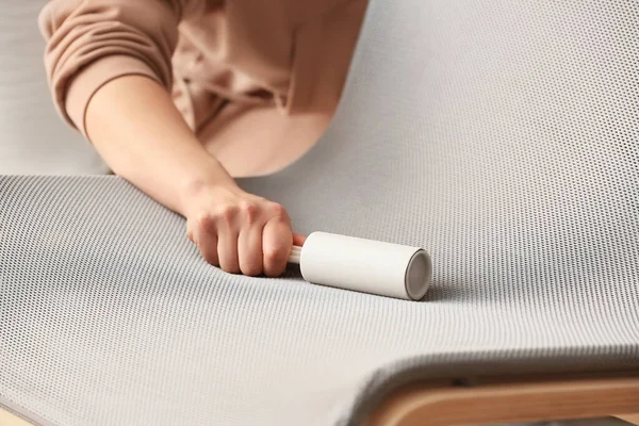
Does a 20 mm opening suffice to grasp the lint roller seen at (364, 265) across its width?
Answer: no
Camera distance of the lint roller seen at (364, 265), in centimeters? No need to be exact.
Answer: Roughly 103 cm from the viewpoint.
